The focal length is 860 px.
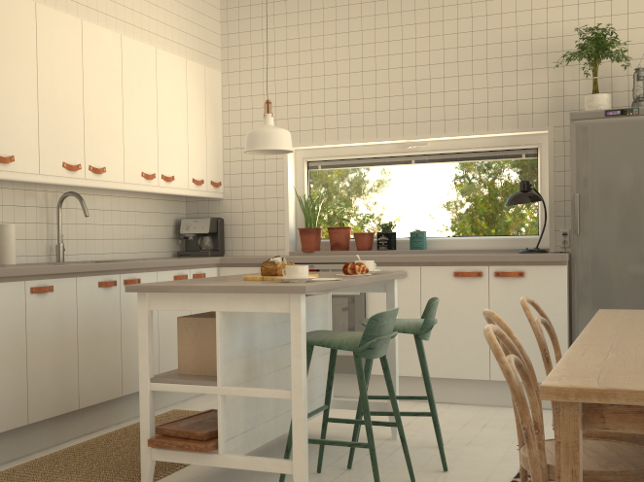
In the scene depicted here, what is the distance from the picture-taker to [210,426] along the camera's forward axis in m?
3.57

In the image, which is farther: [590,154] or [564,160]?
[564,160]

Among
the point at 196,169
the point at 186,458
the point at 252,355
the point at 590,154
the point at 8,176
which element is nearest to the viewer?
the point at 186,458

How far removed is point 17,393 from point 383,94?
3.30 m

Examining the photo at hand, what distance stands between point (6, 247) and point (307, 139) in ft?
8.11

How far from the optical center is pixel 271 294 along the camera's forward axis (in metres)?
3.29

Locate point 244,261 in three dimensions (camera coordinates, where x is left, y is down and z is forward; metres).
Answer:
(0.53, 0.14, 5.83)

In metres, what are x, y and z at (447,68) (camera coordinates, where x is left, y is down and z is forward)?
(-0.84, -1.17, 5.93)

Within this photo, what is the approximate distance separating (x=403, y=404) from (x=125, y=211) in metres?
2.27

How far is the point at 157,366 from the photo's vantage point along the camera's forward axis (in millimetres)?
5165

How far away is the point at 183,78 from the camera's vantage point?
19.6 feet

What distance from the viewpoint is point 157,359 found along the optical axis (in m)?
5.16

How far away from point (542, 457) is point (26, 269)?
9.05 ft

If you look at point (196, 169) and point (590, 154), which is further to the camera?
point (196, 169)

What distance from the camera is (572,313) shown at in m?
5.16

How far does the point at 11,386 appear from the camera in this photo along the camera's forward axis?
396cm

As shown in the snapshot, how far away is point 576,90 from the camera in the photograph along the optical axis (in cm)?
564

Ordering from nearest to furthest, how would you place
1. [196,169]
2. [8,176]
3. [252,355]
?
[252,355] < [8,176] < [196,169]

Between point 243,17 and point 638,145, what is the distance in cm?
301

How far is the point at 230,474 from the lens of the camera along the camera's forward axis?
12.4 ft

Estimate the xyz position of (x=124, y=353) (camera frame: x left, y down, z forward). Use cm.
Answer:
(112, 64, 483)

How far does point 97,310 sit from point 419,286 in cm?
200

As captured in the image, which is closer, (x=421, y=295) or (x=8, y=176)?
(x=8, y=176)
